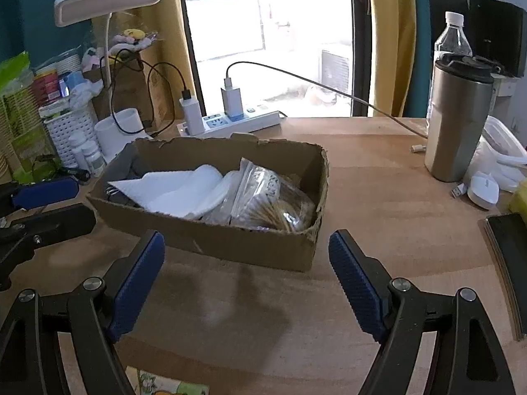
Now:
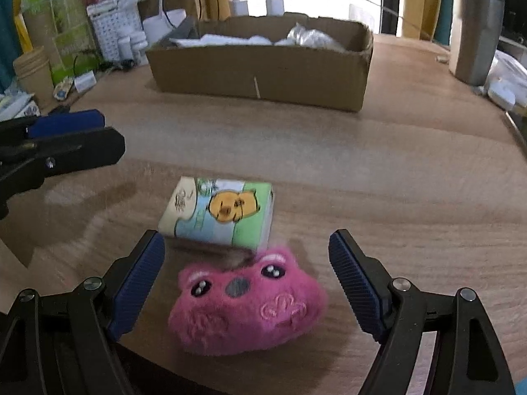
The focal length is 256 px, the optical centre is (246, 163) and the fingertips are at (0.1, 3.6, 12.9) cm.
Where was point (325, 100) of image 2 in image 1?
[270, 263]
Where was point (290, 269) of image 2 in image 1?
out of view
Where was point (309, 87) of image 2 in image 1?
[251, 255]
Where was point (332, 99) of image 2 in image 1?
[277, 264]
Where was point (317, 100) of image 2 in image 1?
[262, 263]
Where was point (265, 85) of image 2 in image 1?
[206, 248]
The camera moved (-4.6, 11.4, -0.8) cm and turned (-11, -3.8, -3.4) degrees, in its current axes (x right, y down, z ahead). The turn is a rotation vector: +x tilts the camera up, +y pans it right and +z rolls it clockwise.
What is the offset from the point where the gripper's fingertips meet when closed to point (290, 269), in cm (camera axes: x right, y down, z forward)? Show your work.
In image 1: out of view, so can't triangulate
Depth ~ 11.7 cm
Right of the camera ~ 2.2 cm
Down from the camera ~ 5.3 cm
From the fingertips = (right, down, depth) - fingertips = (2.2, 5.3, 11.7) - (0.1, 3.6, 12.9) = (2.1, 1.7, -1.2) cm
If I closed now, would that point be between the fingertips? maybe
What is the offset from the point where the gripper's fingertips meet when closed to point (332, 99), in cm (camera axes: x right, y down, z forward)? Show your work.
In image 1: (277, 264)
Lens distortion: too large to triangulate
Depth ~ 24.1 cm
Right of the camera ~ 8.6 cm
Down from the camera ~ -6.5 cm
From the fingertips = (right, down, depth) - fingertips = (8.6, -6.5, 24.1) - (0.1, 3.6, 12.9) = (8.5, -10.1, 11.2) cm
If I closed now, would that point be between the fingertips? no
